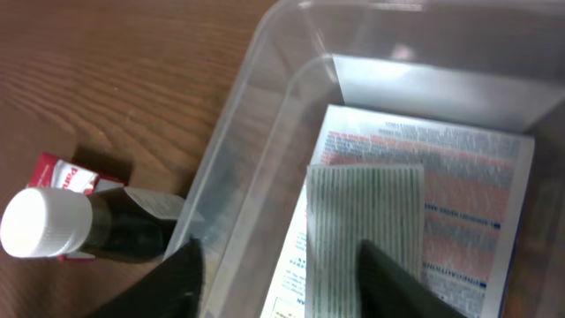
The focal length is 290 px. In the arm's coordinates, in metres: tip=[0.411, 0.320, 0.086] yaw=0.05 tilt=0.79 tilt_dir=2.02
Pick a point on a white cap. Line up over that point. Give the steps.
White cap: at (48, 215)
Where the gripper would land: (334, 254)
Error right in the picture: about -0.093 m
Error up in the picture: about 0.017 m
Picture right, in the arm's axes = (cos(yaw), sin(yaw)) = (cos(0.05), sin(0.05)) = (0.999, 0.050)
Picture up, in the arm's axes = (-sin(yaw), cos(yaw)) = (-0.050, 0.999)
Move = error right * picture right + error up * picture up = -0.093 * (0.999, 0.050) + 0.017 * (-0.050, 0.999) = (-0.094, 0.012) m
Target = tip + move = (0.411, 0.320) + (-0.094, 0.012) = (0.317, 0.332) m
Distance to move = sqrt((-0.094)^2 + 0.012^2) = 0.095 m
Lined up before the move (within 0.02 m)? 0.095 >= 0.02, so no
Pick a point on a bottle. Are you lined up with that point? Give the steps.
Bottle: at (115, 223)
Where the gripper would land: (334, 254)
Error right in the picture: about -0.092 m
Error up in the picture: about 0.015 m
Picture right, in the arm's axes = (cos(yaw), sin(yaw)) = (cos(0.05), sin(0.05)) = (0.999, 0.050)
Picture up, in the arm's axes = (-sin(yaw), cos(yaw)) = (-0.050, 0.999)
Move = error right * picture right + error up * picture up = -0.092 * (0.999, 0.050) + 0.015 * (-0.050, 0.999) = (-0.093, 0.010) m
Target = tip + move = (0.411, 0.320) + (-0.093, 0.010) = (0.318, 0.330) m
Distance to move = sqrt((-0.093)^2 + 0.010^2) = 0.094 m
Lined up (within 0.02 m)? 0.094 >= 0.02, so no
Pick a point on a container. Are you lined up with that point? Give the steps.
Container: at (455, 62)
Where the gripper would land: (334, 254)
Error right in the picture: about 0.064 m
Error up in the picture: about 0.071 m
Picture right, in the arm's axes = (cos(yaw), sin(yaw)) = (cos(0.05), sin(0.05)) = (0.999, 0.050)
Picture up, in the arm's axes = (-sin(yaw), cos(yaw)) = (-0.050, 0.999)
Move = error right * picture right + error up * picture up = 0.064 * (0.999, 0.050) + 0.071 * (-0.050, 0.999) = (0.060, 0.074) m
Target = tip + move = (0.411, 0.320) + (0.060, 0.074) = (0.471, 0.394) m
Distance to move = sqrt(0.060^2 + 0.074^2) = 0.095 m
Lined up (within 0.02 m)? 0.095 >= 0.02, so no
